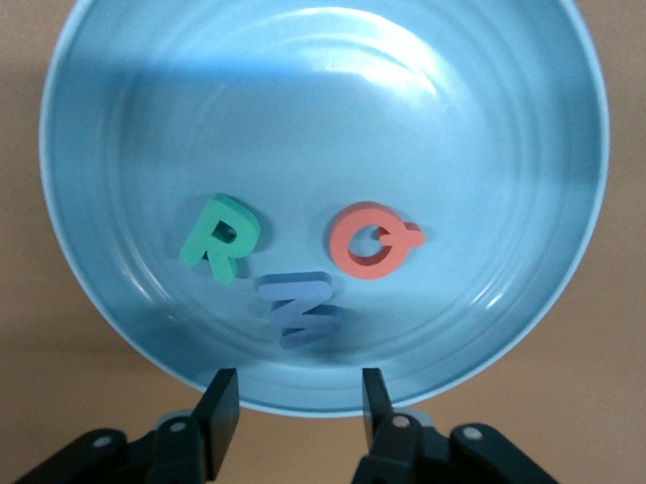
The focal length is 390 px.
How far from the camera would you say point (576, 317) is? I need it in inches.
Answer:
7.4 inches
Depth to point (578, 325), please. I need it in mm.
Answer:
191 millimeters
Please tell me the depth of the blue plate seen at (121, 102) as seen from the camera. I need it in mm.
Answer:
135 millimeters
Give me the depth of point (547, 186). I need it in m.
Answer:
0.148 meters
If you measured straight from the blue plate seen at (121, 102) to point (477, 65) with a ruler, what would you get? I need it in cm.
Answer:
12.5 centimeters
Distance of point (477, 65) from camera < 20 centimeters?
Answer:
yes
